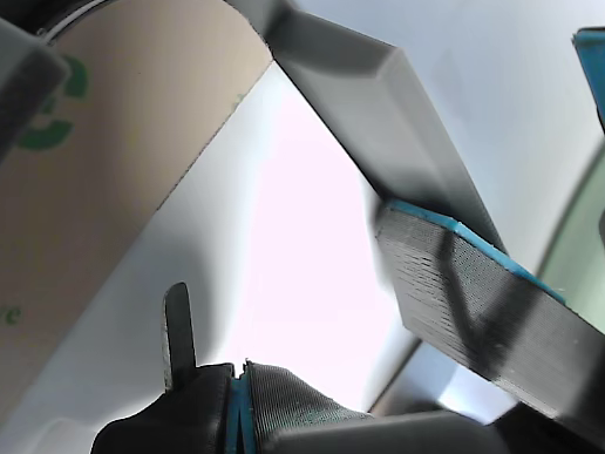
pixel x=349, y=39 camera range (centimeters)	11.7
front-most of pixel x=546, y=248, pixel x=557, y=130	pixel x=557, y=130
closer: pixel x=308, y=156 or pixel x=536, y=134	pixel x=308, y=156
